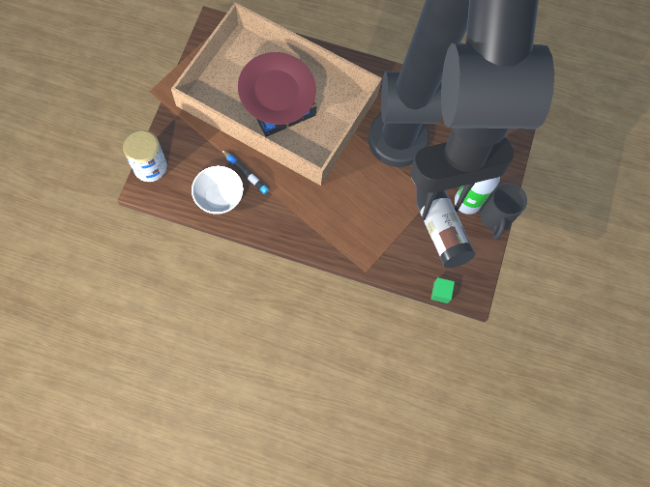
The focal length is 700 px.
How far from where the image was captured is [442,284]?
145.0 centimetres

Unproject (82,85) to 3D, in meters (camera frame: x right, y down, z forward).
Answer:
(-0.893, -0.583, 2.560)

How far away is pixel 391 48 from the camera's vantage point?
2671 millimetres

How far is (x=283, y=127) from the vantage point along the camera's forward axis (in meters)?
1.566

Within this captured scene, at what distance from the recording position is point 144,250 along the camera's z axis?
2380 millimetres

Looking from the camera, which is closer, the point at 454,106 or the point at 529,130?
the point at 454,106

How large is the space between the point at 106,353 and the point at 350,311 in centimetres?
81.1

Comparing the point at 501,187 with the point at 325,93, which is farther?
the point at 325,93

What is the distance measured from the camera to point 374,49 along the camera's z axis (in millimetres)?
2666

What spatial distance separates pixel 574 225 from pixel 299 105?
134.5 cm

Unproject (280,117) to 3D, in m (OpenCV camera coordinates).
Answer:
(-0.096, -0.273, 1.522)

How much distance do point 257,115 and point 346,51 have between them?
0.972 feet

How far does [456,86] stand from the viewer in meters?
0.827

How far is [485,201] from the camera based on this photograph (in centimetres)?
149.0

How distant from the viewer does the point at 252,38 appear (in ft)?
5.400

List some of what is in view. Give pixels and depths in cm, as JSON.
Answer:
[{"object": "can", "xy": [145, 156], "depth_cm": 142.7}, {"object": "block", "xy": [442, 290], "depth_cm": 144.6}, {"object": "plate", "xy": [277, 88], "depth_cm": 154.5}, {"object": "bottle", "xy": [446, 230], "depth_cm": 109.1}]

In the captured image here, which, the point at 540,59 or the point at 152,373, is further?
the point at 152,373

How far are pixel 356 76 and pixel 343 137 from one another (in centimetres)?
17.5
